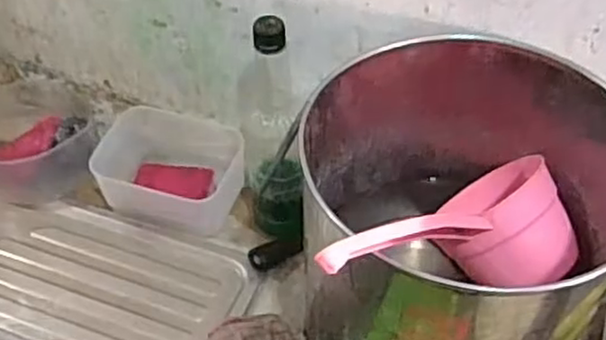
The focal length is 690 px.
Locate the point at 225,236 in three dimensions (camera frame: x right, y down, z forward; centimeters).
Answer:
(-9.2, 8.0, 81.4)

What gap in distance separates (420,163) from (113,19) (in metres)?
0.376

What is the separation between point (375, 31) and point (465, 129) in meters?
0.128

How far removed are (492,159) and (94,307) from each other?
1.503 ft

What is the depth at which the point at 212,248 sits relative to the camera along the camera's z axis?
80.7cm

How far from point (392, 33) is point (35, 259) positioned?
1.585 feet

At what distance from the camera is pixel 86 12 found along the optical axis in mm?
800

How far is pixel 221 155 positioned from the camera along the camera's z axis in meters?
0.880

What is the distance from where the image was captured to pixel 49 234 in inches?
32.61

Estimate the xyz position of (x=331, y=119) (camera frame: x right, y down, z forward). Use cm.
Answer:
(2.5, -4.2, 60.3)

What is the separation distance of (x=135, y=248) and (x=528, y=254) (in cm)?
45.3

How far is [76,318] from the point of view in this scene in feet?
2.447

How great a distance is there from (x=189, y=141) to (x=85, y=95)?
0.141 metres

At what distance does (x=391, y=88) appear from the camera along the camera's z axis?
2.094 feet

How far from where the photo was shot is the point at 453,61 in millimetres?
622

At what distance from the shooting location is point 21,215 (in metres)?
0.842

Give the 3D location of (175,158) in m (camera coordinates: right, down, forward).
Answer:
(-0.166, -0.012, 0.903)

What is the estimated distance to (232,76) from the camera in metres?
0.775
